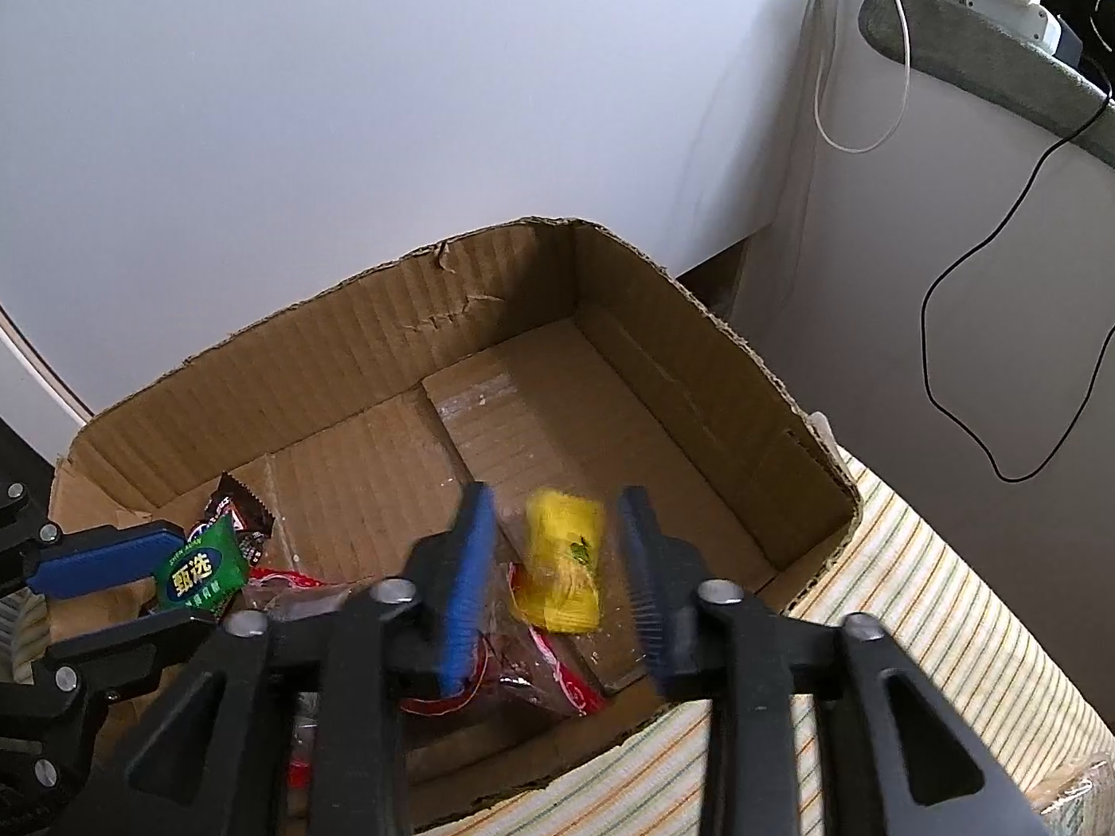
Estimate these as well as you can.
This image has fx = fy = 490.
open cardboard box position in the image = [389, 271]
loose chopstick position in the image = not in the image
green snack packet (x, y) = [201, 573]
